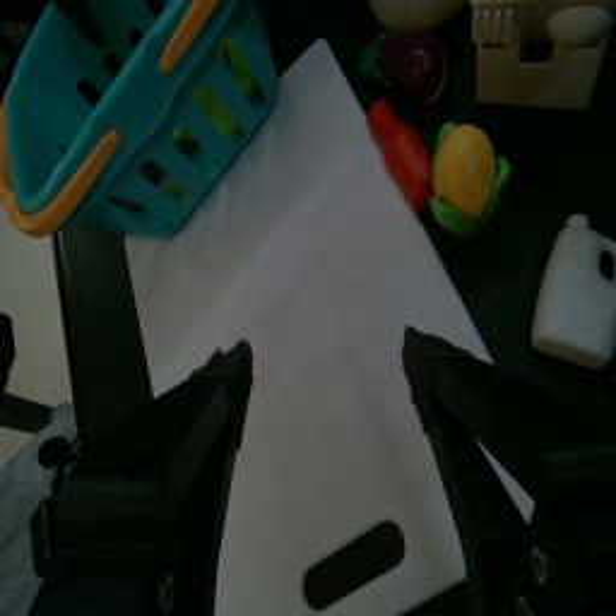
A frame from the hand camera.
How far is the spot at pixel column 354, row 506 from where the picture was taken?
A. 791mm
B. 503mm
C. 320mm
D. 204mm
D.

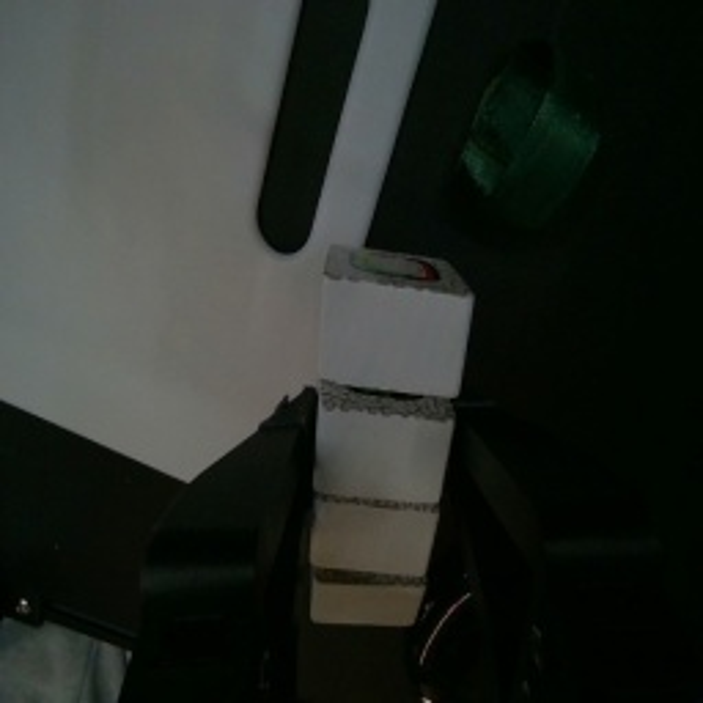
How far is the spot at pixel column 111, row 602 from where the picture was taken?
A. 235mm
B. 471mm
A.

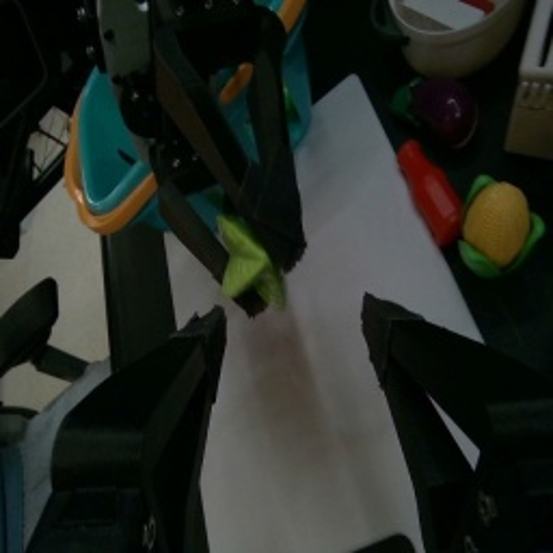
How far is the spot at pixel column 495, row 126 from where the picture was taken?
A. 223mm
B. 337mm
A.

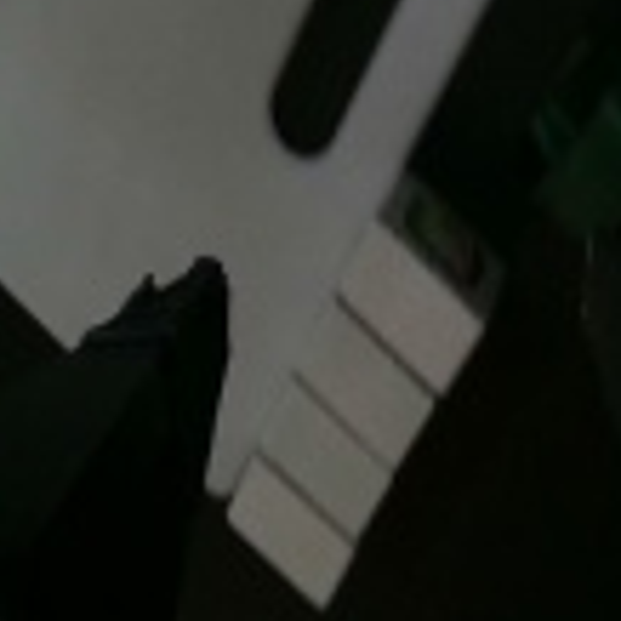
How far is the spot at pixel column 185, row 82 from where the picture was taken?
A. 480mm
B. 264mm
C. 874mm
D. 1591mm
B.

